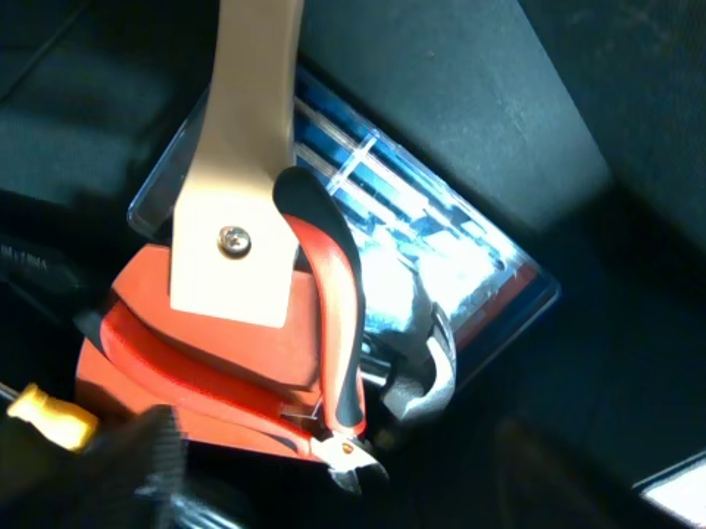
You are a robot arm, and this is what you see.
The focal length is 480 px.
To touch the red-and-black tool handle near [306, 206], the robot must shift its gripper 0.3 inches left, 1.4 inches up and 1.5 inches forward.
Laterally, the screwdriver near [65, 423] lies away from the gripper tips by 3.3 inches left.
Ignoring sideways offset, the screwdriver near [65, 423] is ahead of the fingertips along the tool axis by 1.5 inches.
